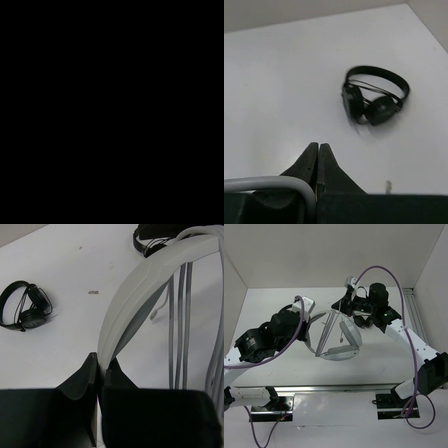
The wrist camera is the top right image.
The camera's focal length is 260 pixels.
Looking at the spot at pixel (242, 82) and the spot at pixel (240, 148), the camera sits closer to the spot at pixel (240, 148).
Looking at the spot at pixel (232, 6) and the spot at pixel (359, 143), the camera sits closer to the spot at pixel (359, 143).
Looking at the spot at pixel (410, 49) and the spot at pixel (392, 184), the camera sits closer to the spot at pixel (392, 184).
The estimated depth of the earcup at (381, 111) from the camera is 20.0 inches.
